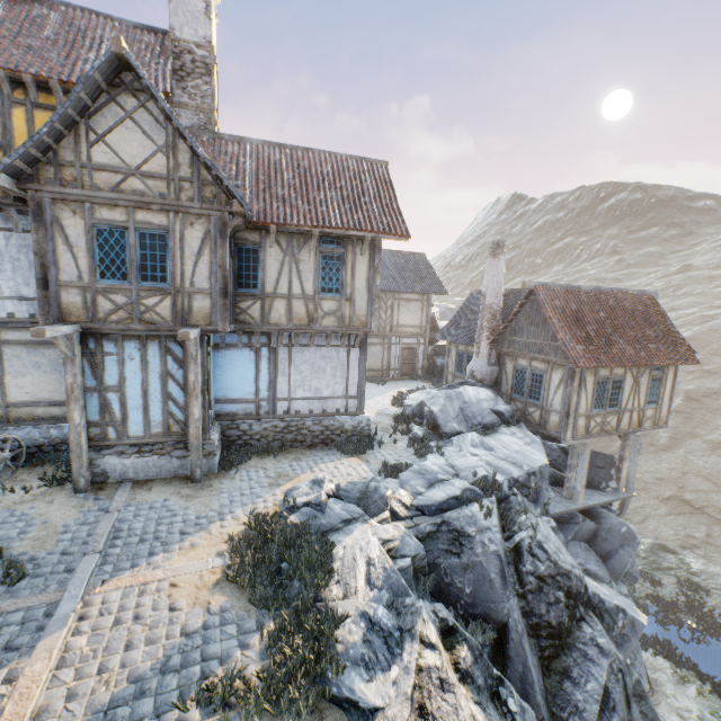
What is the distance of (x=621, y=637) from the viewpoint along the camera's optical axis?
11.0m

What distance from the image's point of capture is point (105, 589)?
5.97 m

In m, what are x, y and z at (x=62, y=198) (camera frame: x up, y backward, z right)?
(3.60, -8.03, -6.64)

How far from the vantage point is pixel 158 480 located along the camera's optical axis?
31.5 feet

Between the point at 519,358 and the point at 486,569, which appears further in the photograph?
the point at 519,358

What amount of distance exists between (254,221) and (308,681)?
9.75 metres

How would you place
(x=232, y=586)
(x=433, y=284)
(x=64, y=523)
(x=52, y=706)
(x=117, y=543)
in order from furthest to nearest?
(x=433, y=284), (x=64, y=523), (x=117, y=543), (x=232, y=586), (x=52, y=706)

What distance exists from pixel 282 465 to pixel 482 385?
10.3 m

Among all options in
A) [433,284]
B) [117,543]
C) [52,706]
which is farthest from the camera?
[433,284]

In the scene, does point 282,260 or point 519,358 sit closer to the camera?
point 282,260

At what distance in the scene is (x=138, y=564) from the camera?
6.57 metres

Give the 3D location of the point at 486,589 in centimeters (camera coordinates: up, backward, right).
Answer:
(-457, -718, 250)

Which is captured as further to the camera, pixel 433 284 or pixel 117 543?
pixel 433 284

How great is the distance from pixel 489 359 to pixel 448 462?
7.70m

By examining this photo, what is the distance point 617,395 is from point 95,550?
17416 mm

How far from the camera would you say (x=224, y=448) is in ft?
36.1

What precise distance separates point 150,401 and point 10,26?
1029 cm

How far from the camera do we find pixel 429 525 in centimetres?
812

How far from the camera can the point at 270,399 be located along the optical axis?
1182cm

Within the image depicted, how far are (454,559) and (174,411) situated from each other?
25.4ft

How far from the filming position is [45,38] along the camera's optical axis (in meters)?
9.47

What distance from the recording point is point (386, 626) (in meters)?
5.18

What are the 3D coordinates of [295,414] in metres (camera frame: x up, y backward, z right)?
(-1.80, -12.12, -2.18)
